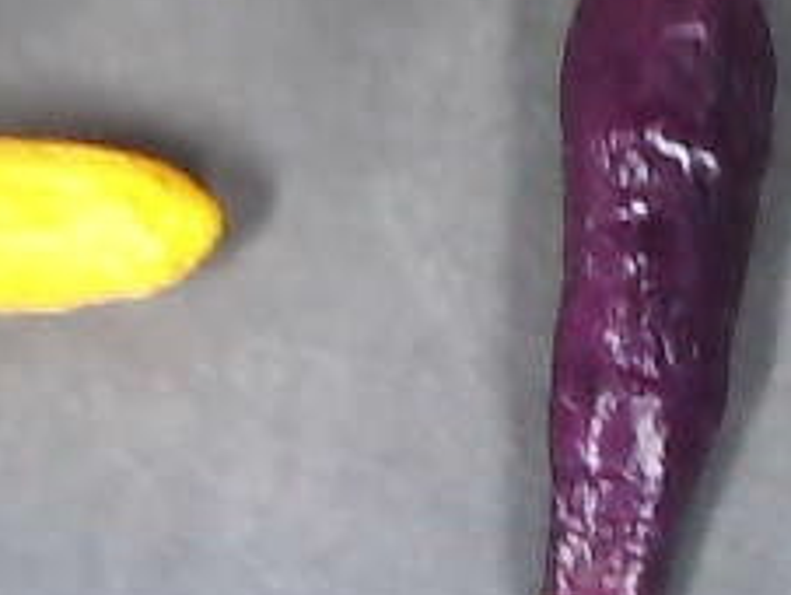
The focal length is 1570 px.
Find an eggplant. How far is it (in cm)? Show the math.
Pixel: (652, 288)
Edges: (558, 326), (733, 334)
Size in the image = √((733 − 558)² + (334 − 326)²) = 175 px
Actual size ≈ 3.5 cm
Depth = focal length × actual size ÷ size in the image = 1570 × 3.5 ÷ 175 = 31.4 cm
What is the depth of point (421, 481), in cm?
35.9
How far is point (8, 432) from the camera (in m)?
0.389
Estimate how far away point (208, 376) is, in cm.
37.5
